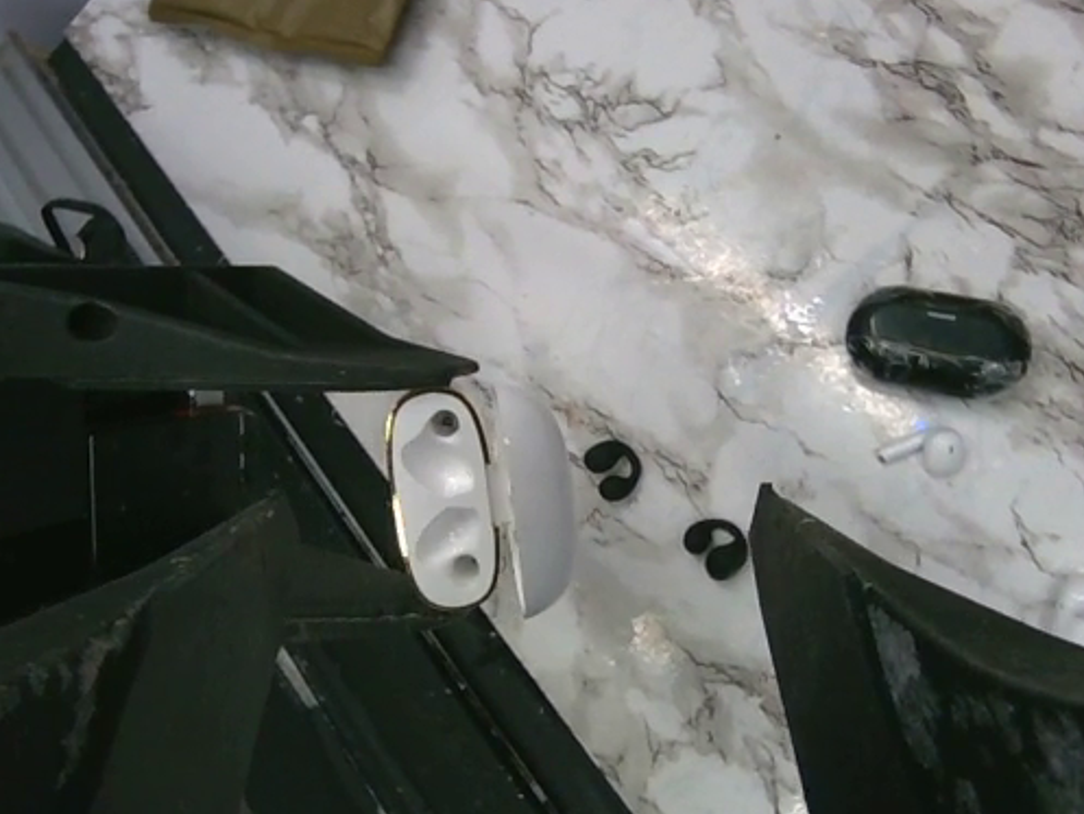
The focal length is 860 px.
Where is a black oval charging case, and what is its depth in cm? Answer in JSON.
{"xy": [925, 339], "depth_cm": 32.5}
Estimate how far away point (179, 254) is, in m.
0.51
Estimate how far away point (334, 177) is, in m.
0.48
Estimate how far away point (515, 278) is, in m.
0.42
